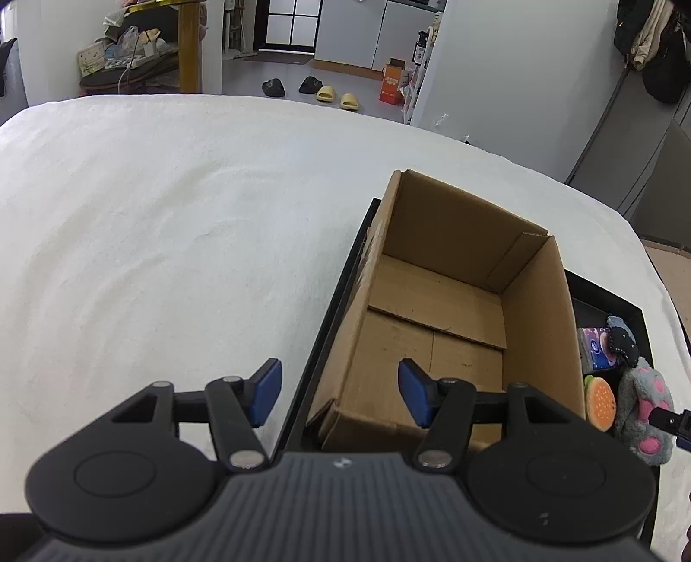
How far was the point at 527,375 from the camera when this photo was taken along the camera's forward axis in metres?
0.22

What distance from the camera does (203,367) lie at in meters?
0.23

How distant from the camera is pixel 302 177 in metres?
0.41

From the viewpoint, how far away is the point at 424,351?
258 mm

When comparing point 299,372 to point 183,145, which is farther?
point 183,145

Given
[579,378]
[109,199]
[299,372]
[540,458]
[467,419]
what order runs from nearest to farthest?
[540,458]
[467,419]
[579,378]
[299,372]
[109,199]

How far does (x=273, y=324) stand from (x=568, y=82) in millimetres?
1711

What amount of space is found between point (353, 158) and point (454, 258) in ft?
0.83

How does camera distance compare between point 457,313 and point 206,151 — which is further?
point 206,151

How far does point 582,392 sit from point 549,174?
69.91 inches

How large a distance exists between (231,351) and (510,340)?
24.4cm

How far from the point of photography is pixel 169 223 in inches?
12.80

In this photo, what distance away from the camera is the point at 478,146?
56.20 inches

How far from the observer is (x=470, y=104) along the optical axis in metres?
1.28

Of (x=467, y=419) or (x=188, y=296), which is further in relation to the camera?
(x=188, y=296)

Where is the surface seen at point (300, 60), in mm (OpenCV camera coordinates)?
(-351, -2006, 2299)

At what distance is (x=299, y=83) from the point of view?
190.4cm

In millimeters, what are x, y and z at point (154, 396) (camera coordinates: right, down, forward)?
(-56, 32, 82)

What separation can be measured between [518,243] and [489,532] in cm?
27.5

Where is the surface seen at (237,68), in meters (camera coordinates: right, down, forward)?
(-0.830, -1.789, 2.070)

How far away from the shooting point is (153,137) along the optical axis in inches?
17.43

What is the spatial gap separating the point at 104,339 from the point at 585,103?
1920 millimetres

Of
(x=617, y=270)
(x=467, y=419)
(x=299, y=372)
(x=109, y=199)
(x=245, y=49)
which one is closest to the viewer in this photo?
(x=467, y=419)
